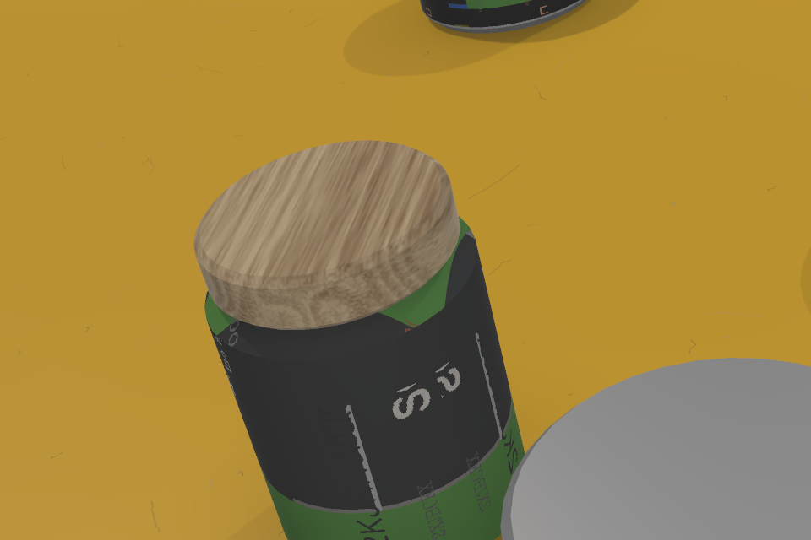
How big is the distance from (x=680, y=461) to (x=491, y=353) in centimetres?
12.6

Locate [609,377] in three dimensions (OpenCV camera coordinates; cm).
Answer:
(5.9, 3.1, 42.2)

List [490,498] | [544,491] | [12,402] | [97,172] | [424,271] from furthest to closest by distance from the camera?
[97,172] > [12,402] > [490,498] > [424,271] > [544,491]

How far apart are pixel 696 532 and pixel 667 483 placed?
1.2 cm

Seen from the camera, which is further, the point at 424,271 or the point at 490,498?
the point at 490,498

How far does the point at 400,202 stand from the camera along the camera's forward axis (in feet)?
1.098

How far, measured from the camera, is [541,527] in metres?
0.225

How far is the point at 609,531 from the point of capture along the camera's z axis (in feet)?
0.726

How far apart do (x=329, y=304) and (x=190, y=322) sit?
0.185 m

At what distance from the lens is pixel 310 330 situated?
1.074 ft

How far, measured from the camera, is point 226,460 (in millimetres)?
429

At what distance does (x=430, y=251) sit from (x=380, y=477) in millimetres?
58

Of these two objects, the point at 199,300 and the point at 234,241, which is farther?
the point at 199,300

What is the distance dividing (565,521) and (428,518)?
5.22 inches

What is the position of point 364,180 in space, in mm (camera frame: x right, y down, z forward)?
(-10, -22, 347)

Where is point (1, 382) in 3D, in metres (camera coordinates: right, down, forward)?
(-0.137, 0.038, 0.491)

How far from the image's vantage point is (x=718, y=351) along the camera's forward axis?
421mm

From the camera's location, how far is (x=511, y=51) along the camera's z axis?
0.616 m

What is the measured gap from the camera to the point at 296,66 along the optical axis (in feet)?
2.139

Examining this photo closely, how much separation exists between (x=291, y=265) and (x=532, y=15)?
13.04 inches

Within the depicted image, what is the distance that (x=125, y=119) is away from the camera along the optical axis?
2.116ft

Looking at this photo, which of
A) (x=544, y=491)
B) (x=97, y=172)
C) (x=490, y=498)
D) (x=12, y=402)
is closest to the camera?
(x=544, y=491)

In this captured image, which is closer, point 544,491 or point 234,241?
point 544,491
